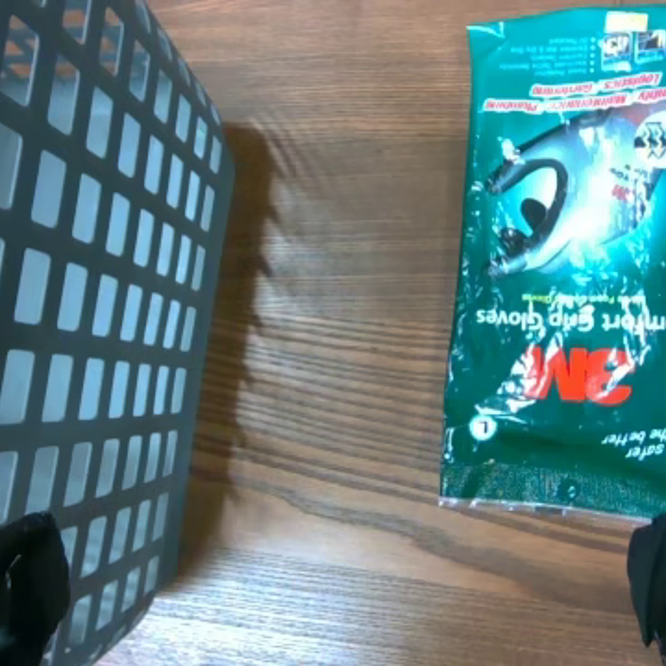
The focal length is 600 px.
What distance separates the grey basket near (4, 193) from the camera?
19.7 centimetres
How far does the packet near (579, 367) sit from the gripper fingertips?
26.6 centimetres
Looking at the image, does the grey basket sit to the right of the end effector?
no
The grey basket - up or down from the gripper axis in the wrist image?
up
